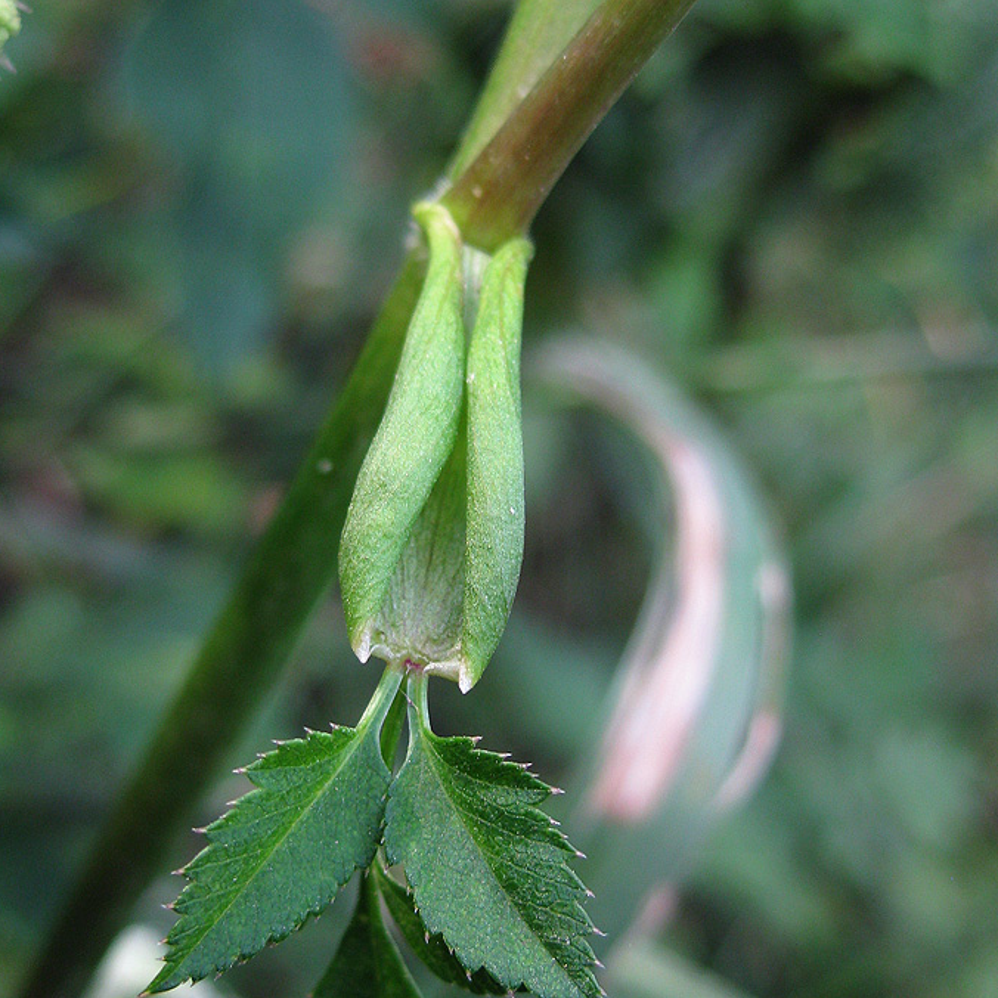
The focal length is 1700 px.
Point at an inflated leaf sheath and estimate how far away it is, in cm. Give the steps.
Position in the image: (409, 434)
Edges: (356, 651), (453, 222)
Apparent span = √((453 − 356)² + (651 − 222)²) = 440 px
Actual span ≈ 4.0 cm
Depth = focal length × actual span / apparent span = 1700 × 4.0 / 440 = 15.5 cm
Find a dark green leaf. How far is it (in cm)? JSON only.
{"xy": [492, 867], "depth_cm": 15.4}
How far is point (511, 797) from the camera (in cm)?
15.3
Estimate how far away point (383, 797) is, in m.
0.156
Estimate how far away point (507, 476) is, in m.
0.152
